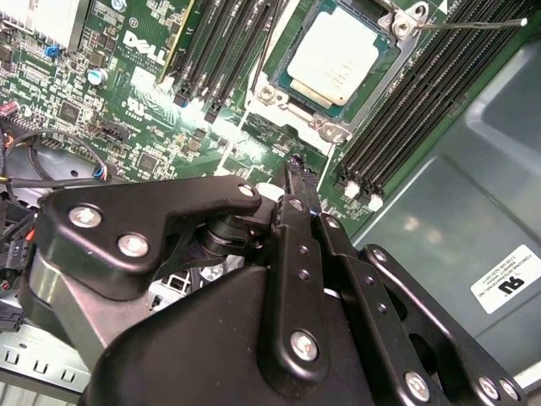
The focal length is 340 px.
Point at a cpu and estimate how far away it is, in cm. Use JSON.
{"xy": [338, 54], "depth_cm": 19.1}
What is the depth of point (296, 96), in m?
0.207
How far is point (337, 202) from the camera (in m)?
0.250
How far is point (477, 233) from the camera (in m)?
0.164
